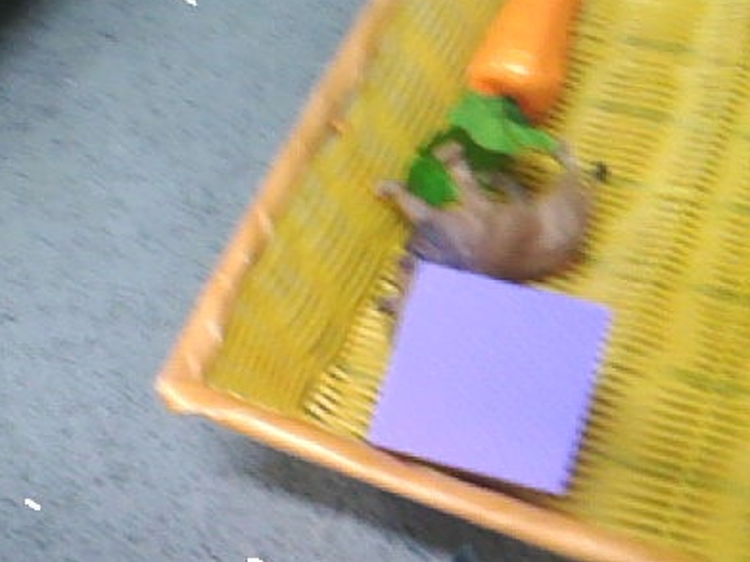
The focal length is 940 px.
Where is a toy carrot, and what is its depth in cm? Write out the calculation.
Location: (532, 37)
Endpoints: (502, 9), (569, 45)
Apparent size = √((569 - 502)² + (45 - 9)²) = 76 px
Actual size ≈ 3.4 cm
Distance from the camera = focal length · actual size / apparent size = 940 · 3.4 / 76 = 42.1 cm
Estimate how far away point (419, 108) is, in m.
0.415
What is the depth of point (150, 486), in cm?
35.7
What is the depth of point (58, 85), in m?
0.477
